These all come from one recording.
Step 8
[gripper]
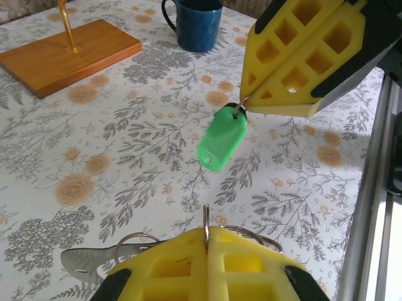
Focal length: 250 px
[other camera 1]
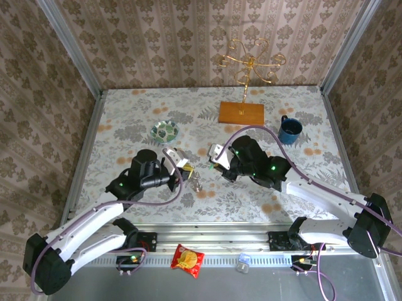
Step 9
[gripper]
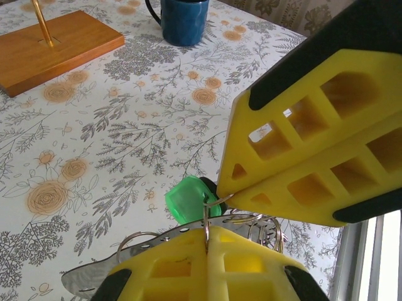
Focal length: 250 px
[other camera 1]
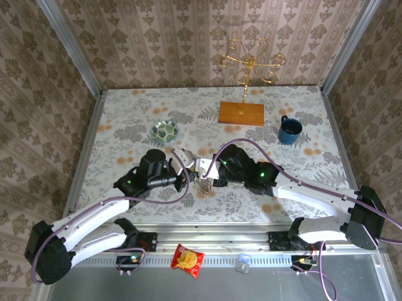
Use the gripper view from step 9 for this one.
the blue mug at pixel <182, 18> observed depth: 0.427 m
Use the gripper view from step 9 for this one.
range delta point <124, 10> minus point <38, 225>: 0.284 m
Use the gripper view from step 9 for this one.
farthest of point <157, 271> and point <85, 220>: point <85, 220>
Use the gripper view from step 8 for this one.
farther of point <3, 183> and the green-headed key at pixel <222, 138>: point <3, 183>
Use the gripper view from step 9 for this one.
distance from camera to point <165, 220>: 0.271 m
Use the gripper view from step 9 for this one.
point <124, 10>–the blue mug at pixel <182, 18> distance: 0.190 m
